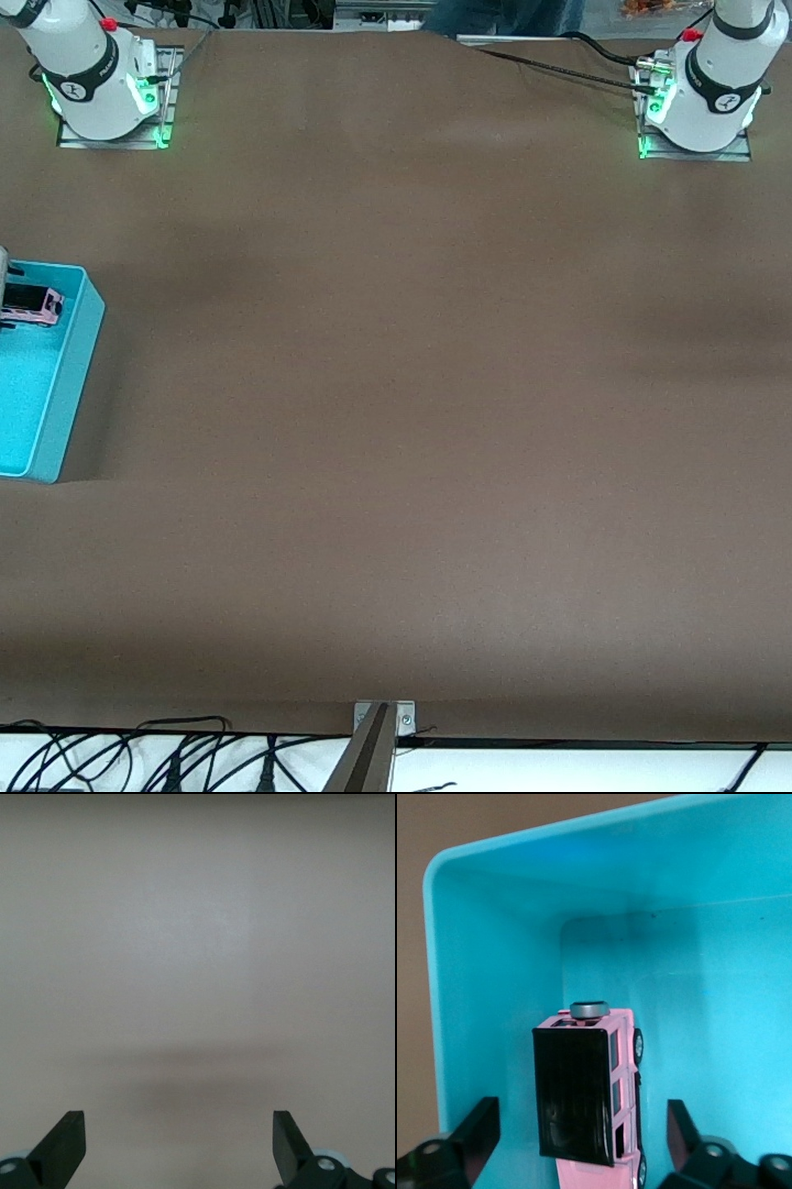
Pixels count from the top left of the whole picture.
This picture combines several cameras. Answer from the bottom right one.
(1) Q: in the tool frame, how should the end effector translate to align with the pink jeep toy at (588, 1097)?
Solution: 0.2 centimetres to the right, 0.9 centimetres up
